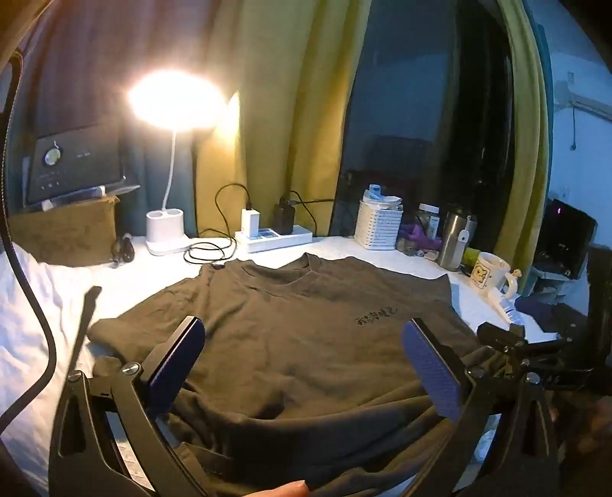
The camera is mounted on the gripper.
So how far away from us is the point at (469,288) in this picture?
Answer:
approx. 466 mm
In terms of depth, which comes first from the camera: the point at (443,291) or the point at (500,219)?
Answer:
the point at (443,291)
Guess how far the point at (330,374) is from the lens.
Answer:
approx. 248 mm
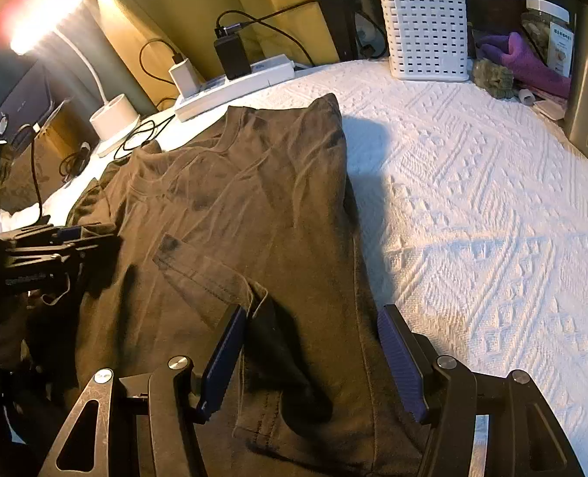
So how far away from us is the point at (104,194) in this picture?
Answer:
approx. 293 mm
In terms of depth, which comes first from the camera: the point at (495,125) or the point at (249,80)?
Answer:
the point at (495,125)
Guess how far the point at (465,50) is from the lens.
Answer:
approx. 201 mm
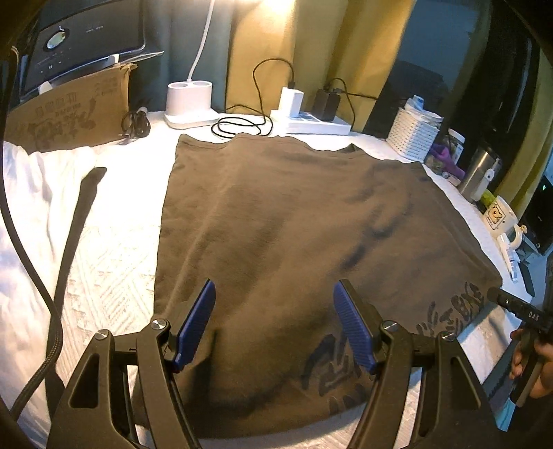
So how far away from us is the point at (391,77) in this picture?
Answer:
approx. 348 mm
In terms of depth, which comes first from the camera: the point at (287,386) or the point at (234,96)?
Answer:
the point at (287,386)
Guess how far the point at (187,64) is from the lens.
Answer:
approx. 292 mm
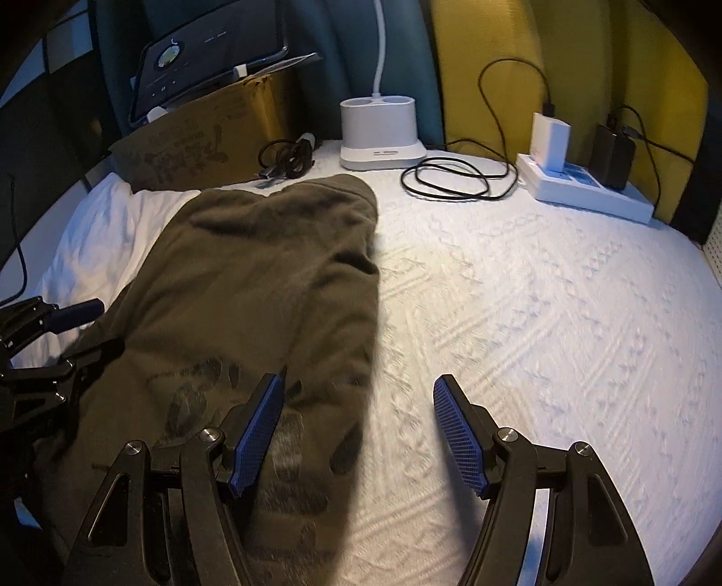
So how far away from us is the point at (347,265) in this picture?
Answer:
approx. 145 mm
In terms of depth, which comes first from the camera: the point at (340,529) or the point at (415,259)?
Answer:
the point at (340,529)
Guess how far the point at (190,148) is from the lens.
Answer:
approx. 259 mm
